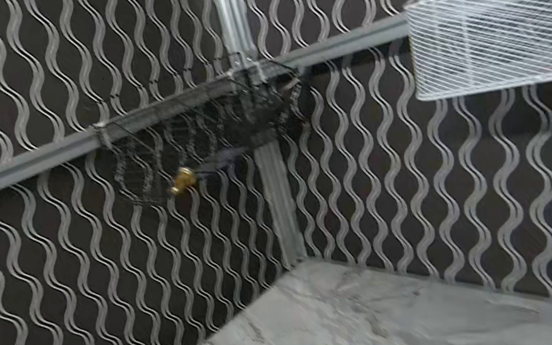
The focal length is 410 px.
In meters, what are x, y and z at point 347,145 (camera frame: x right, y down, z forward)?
(0.122, -0.043, 0.804)

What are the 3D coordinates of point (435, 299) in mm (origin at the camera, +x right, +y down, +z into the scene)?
(241, 190, 686)

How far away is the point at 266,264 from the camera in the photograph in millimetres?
922

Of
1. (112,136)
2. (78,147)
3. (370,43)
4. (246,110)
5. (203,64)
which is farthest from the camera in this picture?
(246,110)

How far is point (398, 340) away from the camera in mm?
615

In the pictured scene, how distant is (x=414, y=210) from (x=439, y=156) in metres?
0.102

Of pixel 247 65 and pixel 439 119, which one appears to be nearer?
pixel 439 119

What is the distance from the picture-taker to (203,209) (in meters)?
0.790

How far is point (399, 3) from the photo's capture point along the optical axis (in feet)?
2.207

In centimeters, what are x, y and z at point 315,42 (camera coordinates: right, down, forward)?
(6.0, -21.4, 77.3)

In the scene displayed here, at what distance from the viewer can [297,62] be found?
775 mm

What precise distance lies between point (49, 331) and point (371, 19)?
68.2 cm

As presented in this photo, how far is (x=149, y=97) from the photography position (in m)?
0.703

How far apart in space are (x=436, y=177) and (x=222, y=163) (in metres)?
0.347

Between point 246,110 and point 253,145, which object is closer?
point 253,145

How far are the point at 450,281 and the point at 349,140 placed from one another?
283 mm

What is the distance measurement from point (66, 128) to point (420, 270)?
65.7 cm

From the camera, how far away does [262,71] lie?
826mm

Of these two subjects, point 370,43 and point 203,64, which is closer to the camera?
point 370,43

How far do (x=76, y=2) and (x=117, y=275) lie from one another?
0.416 meters

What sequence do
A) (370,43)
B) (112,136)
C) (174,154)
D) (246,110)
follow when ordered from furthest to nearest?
(246,110), (174,154), (370,43), (112,136)

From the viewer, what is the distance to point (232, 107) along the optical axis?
0.840m

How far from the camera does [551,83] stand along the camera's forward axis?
60.1 centimetres
